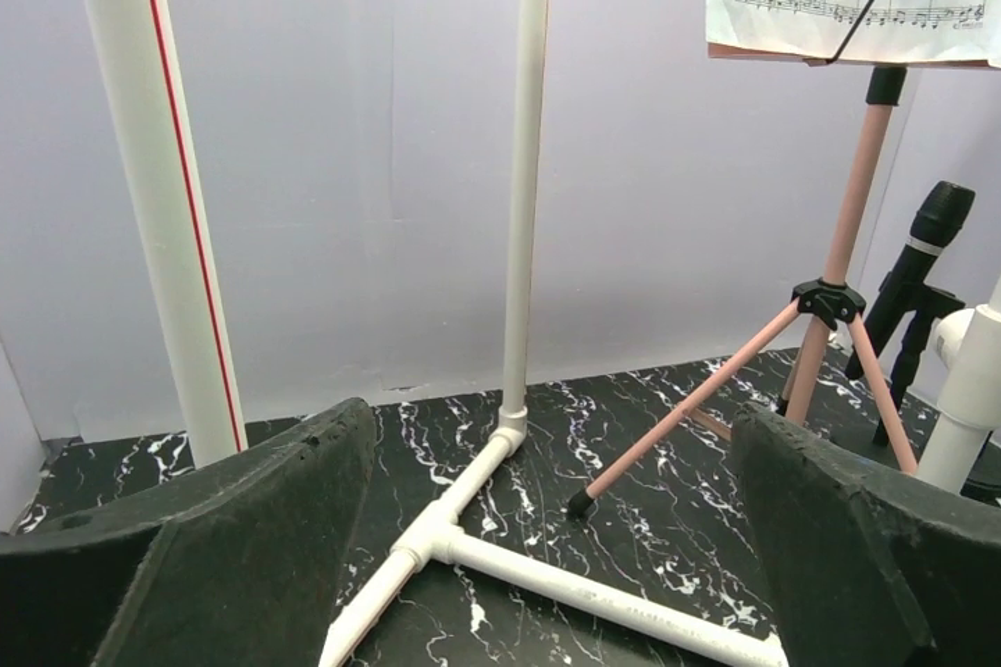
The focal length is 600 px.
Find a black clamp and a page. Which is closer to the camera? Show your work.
Black clamp: at (830, 302), depth: about 53.4 cm
Page: at (912, 31), depth: about 37.7 cm
Comparison: 37.7 < 53.4
Closer to the camera: page
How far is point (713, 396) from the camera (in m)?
0.866
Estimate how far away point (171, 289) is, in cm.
25.3
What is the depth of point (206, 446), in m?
0.291
